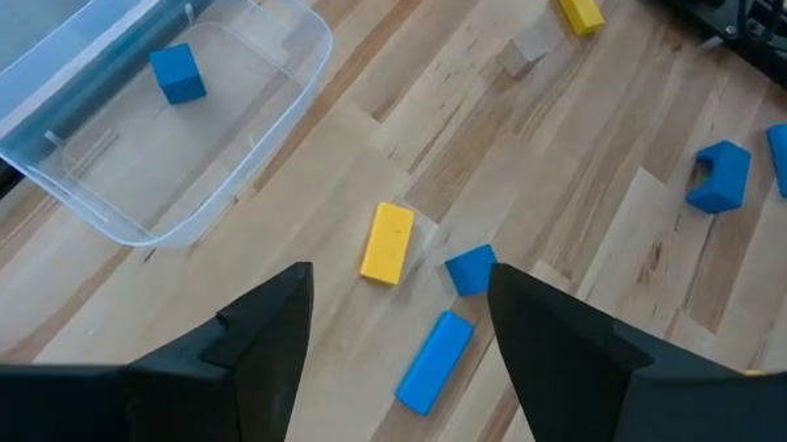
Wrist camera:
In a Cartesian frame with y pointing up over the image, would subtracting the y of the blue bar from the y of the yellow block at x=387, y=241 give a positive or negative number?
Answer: Positive
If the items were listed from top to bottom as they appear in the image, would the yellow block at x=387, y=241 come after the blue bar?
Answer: No
